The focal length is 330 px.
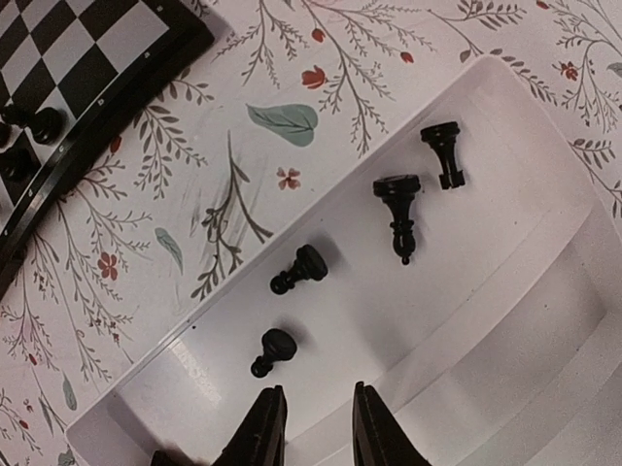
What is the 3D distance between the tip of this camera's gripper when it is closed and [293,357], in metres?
0.05

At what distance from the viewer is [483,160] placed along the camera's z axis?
14.0 cm

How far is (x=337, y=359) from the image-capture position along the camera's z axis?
0.14 metres

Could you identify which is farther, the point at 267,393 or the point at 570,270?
the point at 570,270

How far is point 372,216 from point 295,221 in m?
0.03

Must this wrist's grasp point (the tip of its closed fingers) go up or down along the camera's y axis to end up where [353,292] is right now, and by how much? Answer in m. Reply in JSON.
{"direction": "up", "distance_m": 0.026}

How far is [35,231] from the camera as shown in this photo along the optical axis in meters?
0.15

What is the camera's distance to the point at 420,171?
0.14m

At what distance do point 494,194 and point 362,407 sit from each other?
11.4 centimetres

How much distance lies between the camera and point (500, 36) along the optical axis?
5.51 inches

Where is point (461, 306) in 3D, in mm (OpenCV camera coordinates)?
(68, 35, 140)

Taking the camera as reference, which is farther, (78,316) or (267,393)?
(78,316)

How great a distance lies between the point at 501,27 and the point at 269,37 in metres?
0.13

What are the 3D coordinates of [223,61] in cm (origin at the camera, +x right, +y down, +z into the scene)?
(-4.4, -8.3, 14.4)

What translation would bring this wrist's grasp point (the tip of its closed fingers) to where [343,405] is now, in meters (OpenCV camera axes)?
(0.013, 0.030, 0.048)

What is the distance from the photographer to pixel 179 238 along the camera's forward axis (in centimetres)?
14.5

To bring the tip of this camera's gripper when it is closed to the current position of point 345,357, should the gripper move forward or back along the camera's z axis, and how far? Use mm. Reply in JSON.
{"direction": "forward", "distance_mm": 48}

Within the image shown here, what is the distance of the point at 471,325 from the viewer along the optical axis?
0.14m

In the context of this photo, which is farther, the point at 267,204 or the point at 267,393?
the point at 267,204

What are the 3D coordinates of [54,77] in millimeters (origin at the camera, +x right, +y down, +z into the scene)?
(-141, -84, 130)

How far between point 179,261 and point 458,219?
129mm

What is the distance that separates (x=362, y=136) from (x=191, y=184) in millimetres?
80

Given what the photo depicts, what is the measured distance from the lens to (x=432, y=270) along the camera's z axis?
14.0cm

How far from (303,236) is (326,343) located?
4.9cm

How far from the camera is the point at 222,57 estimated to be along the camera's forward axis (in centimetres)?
14.4
